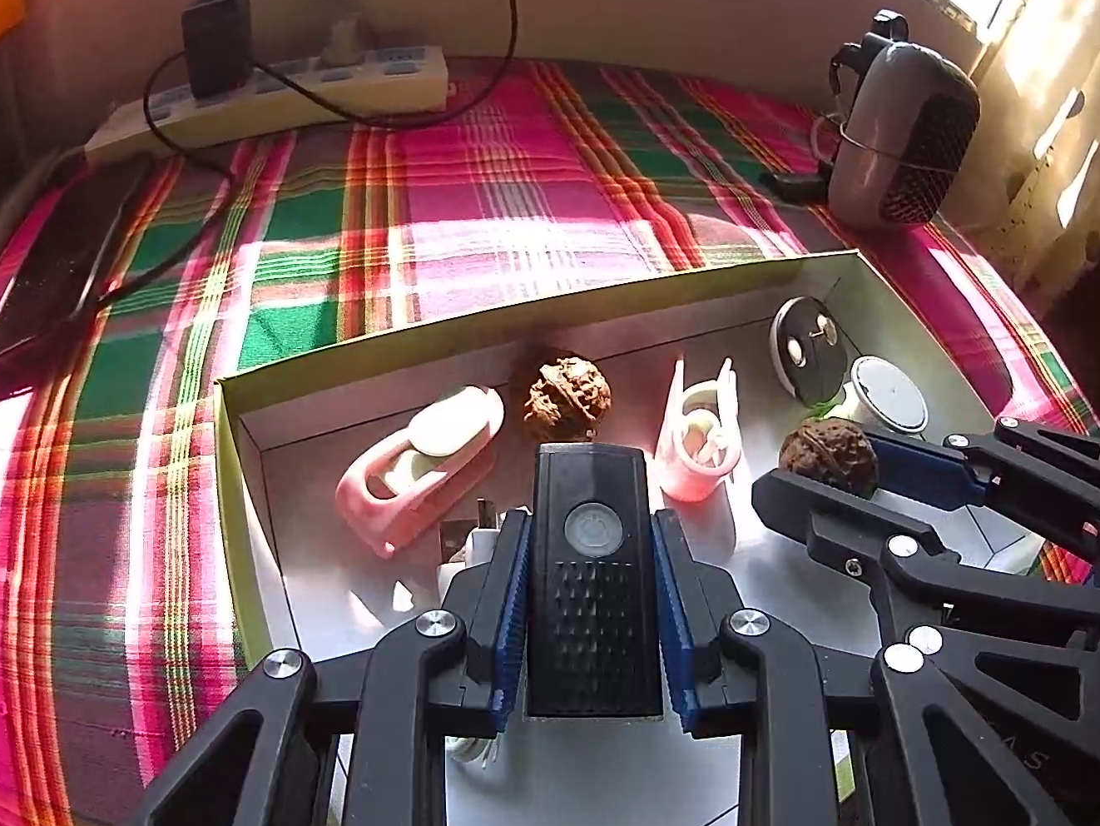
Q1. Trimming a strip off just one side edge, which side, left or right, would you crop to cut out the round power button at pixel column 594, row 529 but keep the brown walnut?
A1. left

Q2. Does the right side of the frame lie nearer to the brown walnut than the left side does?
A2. yes

